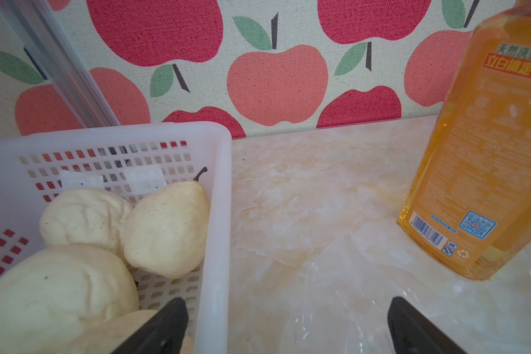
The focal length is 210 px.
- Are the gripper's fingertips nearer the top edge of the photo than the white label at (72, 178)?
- no
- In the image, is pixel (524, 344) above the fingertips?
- no
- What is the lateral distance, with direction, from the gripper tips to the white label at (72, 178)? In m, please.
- left by 0.207 m
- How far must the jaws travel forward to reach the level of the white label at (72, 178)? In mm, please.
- 122 mm
